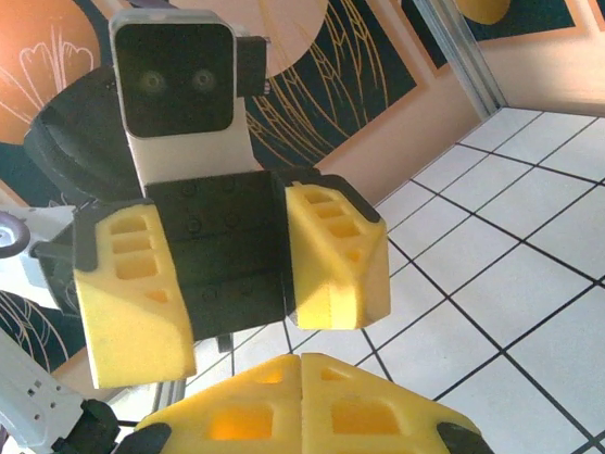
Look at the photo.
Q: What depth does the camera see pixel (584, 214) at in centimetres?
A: 44.1 cm
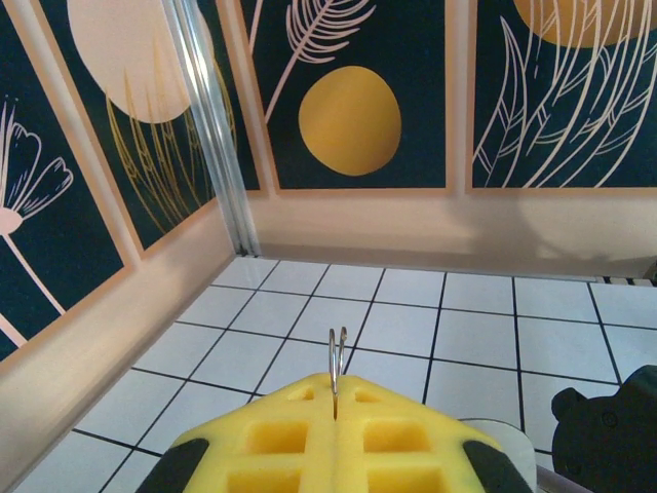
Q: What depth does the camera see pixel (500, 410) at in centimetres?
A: 42.9 cm
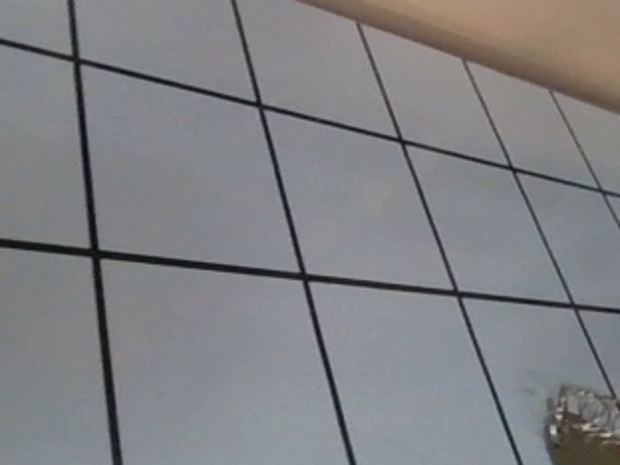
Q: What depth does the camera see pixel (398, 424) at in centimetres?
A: 34.3 cm
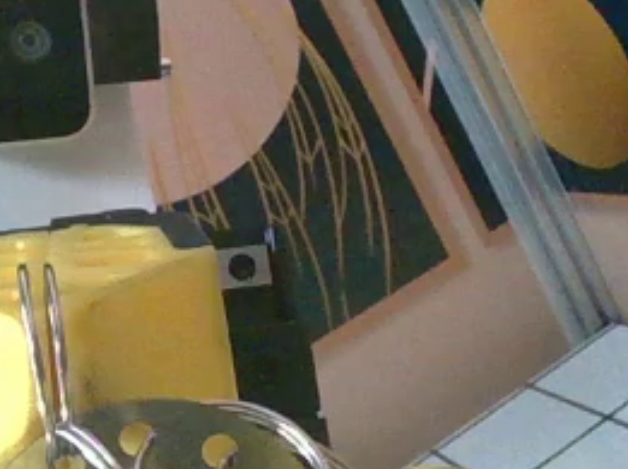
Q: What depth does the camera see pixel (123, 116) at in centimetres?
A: 19.9 cm
